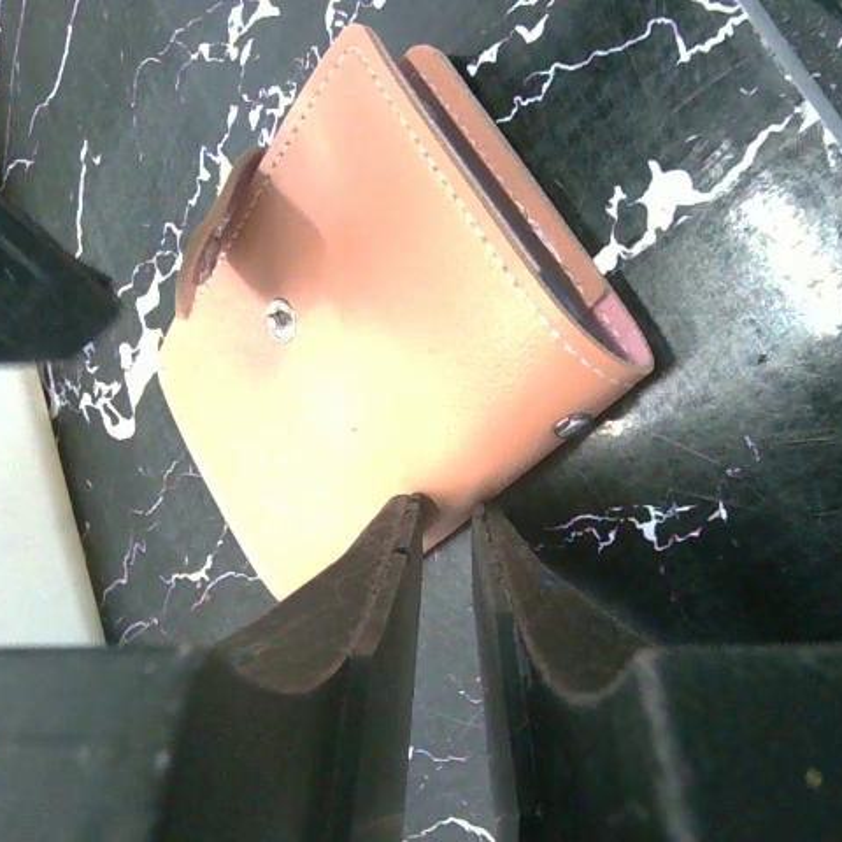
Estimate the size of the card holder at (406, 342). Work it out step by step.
True span ≈ 8.3 cm
Opposite edges: (239, 159), (483, 498)
Apparent span = sqrt((483 - 239)^2 + (498 - 159)^2) = 418 px
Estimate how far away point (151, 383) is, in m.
0.226
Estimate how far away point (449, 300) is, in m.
0.126
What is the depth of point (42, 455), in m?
0.263
